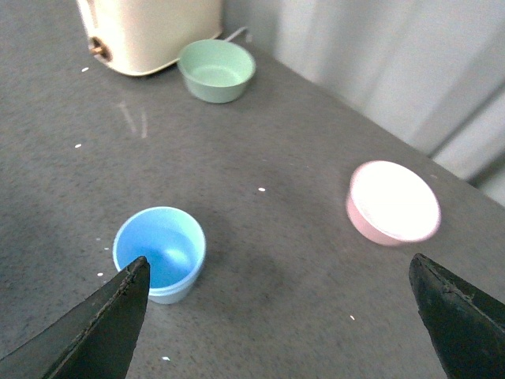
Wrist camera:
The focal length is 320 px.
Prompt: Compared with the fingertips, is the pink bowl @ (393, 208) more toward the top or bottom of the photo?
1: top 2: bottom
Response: 1

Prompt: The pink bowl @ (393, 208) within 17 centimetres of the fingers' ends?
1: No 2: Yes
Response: 1

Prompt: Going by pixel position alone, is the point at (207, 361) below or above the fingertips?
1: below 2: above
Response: 1

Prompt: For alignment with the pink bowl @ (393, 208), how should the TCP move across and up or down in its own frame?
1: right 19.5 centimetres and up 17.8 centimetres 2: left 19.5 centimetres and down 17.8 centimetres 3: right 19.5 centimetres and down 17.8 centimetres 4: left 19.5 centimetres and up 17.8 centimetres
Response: 3

